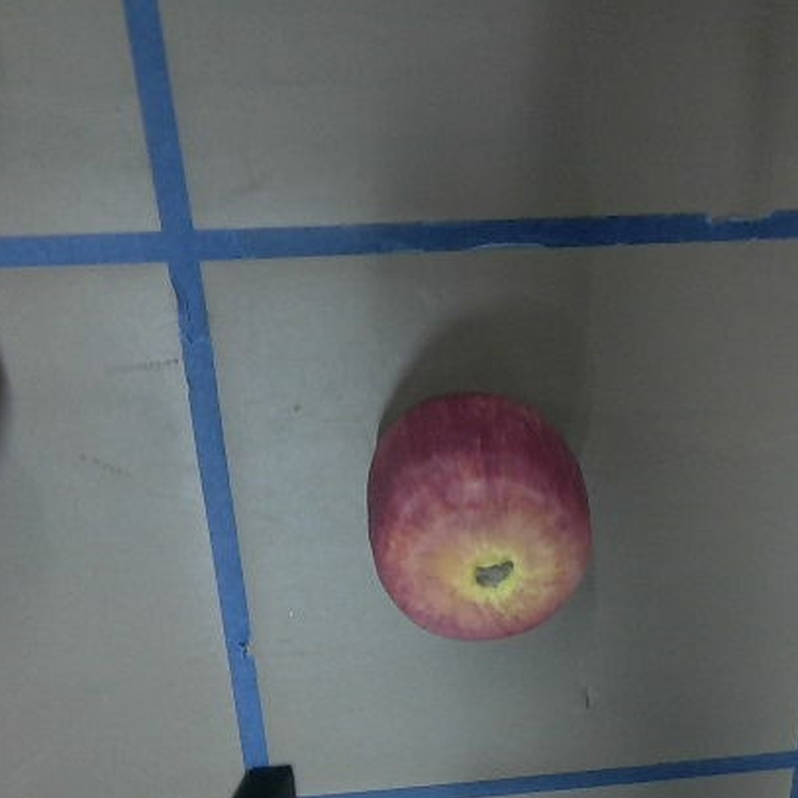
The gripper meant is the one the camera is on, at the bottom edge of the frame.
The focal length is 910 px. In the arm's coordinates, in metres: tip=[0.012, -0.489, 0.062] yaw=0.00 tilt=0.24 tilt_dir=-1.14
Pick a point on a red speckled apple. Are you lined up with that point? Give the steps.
Red speckled apple: at (481, 534)
Spot straight below the gripper: (506, 542)
Error right in the image ≈ -0.007 m
Error up in the image ≈ 0.002 m
Image right, in the arm's axes = (cos(yaw), sin(yaw)) = (cos(0.00), sin(0.00)) = (1.000, 0.000)
Image up, in the arm's axes = (-sin(yaw), cos(yaw)) = (0.000, 1.000)
Move = error right × image right + error up × image up = -0.007 × (1.000, 0.000) + 0.002 × (0.000, 1.000) = (-0.007, 0.002) m
Goal = tip + move = (0.012, -0.489) + (-0.007, 0.002) = (0.005, -0.487) m
Distance to move = √((-0.007)² + 0.002²) = 0.007 m
Lined up (within 0.02 m)? 0.007 < 0.02, so yes
